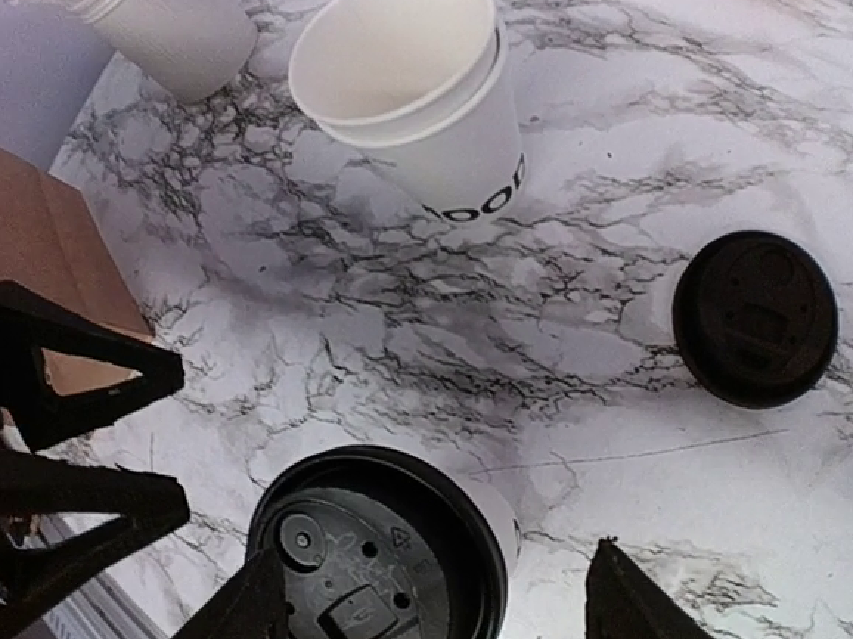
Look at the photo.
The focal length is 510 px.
1. How far do I shift left or right to line up with the top cup @ [402, 49]? A rough figure will do.
Left: 13 mm
2. How much lateral travel brings the tool tip in line with the black lid @ [756, 316]? A rough figure will do.
Right: 151 mm
3. how far till the fingertips are even with the top cup @ [402, 49]
A rough figure will do.
Approximately 181 mm
4. Determine if the end effector, advanced 200 mm along its pointing direction, would still be short of the black lid @ [756, 316]. Write 1 for yes and 0 for no.
0
